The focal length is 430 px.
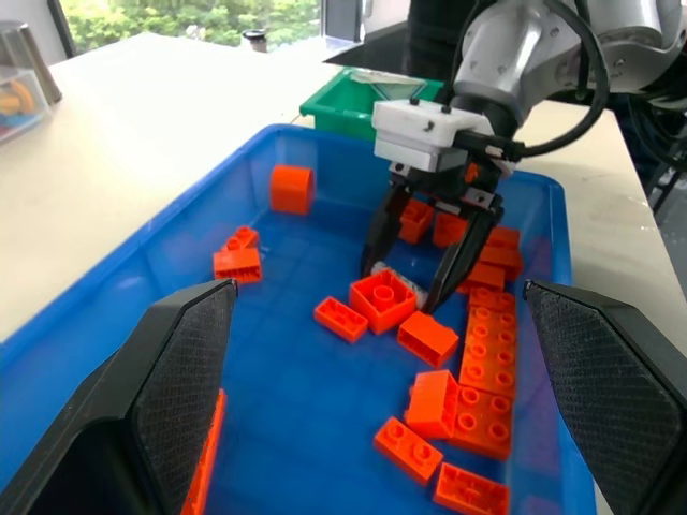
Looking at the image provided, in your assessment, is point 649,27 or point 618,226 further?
point 618,226

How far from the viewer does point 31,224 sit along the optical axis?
350 mm

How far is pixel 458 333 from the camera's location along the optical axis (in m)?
0.26

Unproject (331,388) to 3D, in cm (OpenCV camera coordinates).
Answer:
(-0.6, 7.0, 23.0)

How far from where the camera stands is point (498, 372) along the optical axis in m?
0.22

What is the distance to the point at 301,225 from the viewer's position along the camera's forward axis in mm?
339

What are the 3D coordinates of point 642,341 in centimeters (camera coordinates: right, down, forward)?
(4.8, 1.3, 6.7)

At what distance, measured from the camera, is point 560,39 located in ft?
0.77

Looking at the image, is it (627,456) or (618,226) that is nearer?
(627,456)

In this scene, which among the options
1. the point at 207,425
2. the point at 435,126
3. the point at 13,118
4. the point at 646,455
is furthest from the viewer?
the point at 13,118

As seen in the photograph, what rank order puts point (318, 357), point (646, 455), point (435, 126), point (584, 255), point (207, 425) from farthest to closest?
point (584, 255), point (318, 357), point (435, 126), point (207, 425), point (646, 455)

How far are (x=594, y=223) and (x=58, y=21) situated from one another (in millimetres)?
920

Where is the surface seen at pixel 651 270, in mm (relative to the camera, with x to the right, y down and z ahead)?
(239, 7, 321)

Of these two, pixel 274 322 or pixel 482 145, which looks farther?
pixel 274 322

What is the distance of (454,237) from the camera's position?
303mm

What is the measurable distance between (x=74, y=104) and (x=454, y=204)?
0.55 m

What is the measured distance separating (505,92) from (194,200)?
195 mm

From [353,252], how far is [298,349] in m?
0.10

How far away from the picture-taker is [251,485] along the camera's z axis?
191 millimetres

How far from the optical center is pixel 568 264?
216mm

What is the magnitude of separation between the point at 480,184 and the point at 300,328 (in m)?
0.14

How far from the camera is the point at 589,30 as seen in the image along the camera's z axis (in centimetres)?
21.7

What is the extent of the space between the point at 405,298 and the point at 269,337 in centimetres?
8.5
